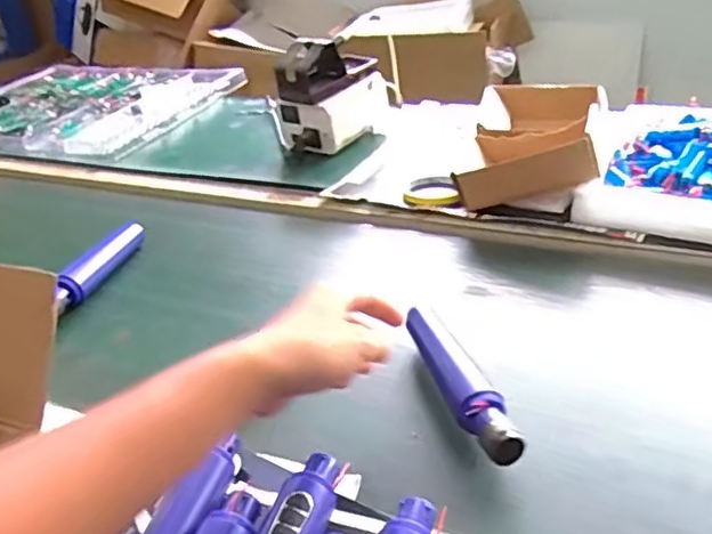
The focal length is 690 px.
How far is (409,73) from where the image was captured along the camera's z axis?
199.9 centimetres

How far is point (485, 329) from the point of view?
2.174 feet

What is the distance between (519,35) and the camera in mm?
2194

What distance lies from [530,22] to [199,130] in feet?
4.443

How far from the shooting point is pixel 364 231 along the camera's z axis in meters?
0.844

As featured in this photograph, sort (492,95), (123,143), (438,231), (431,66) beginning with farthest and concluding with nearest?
(431,66) > (123,143) > (492,95) > (438,231)

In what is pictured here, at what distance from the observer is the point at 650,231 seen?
736 millimetres

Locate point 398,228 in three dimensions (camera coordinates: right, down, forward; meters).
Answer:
(0.052, -0.047, 0.839)

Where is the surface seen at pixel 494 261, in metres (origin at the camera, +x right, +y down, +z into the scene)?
(0.155, -0.006, 0.764)

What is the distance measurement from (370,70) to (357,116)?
76 millimetres

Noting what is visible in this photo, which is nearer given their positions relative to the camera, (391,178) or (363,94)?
(391,178)

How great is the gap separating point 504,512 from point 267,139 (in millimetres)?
764

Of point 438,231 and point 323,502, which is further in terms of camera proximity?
point 438,231

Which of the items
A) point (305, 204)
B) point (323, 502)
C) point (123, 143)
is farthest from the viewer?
point (123, 143)

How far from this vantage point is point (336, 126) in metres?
1.015

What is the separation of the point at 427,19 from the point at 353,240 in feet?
4.530

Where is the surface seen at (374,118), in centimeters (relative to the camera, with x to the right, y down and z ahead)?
(3.0, -23.4, 107.6)

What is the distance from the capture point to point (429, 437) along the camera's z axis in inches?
22.01

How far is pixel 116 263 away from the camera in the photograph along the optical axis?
0.837m

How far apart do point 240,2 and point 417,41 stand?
37.74 inches

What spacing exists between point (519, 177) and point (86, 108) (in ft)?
3.085

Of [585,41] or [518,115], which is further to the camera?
[585,41]

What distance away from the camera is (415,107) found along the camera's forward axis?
1.137m
